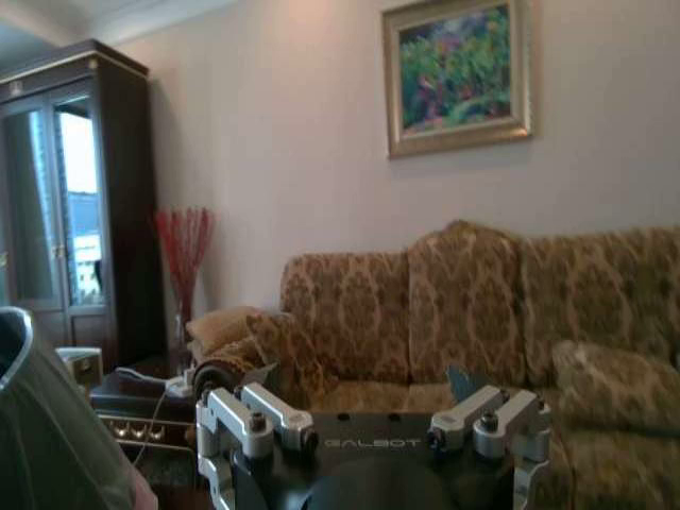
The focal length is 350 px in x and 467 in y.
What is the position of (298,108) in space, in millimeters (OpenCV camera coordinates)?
(-292, -749, 2260)

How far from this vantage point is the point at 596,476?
995mm

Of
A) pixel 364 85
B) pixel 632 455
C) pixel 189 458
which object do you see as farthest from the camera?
pixel 364 85

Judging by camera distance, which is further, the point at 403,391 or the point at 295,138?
the point at 295,138

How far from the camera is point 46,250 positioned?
2481mm

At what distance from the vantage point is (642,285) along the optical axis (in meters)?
1.447

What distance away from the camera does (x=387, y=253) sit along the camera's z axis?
1895 millimetres

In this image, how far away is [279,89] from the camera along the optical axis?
2.295 metres

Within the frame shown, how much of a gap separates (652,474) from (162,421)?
1.838 meters

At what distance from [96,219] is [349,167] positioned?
1724mm

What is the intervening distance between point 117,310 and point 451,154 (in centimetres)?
225.8

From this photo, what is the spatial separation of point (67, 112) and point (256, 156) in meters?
1.308

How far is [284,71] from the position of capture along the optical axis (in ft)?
7.476

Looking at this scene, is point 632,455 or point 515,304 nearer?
point 632,455

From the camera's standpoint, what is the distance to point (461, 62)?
6.335 ft

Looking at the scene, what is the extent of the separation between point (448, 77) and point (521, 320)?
3.537ft

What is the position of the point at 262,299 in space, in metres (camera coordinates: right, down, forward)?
(-0.550, 0.195, 2.384)

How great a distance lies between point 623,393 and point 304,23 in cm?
218.2

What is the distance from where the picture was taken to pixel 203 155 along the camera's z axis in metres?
2.501

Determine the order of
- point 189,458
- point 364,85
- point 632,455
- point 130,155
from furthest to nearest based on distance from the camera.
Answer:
point 130,155 > point 364,85 > point 189,458 > point 632,455

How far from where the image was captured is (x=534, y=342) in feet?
5.147

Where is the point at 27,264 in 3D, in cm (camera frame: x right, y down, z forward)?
(-234.2, 1.5, 254.6)

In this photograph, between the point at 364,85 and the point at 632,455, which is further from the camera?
the point at 364,85
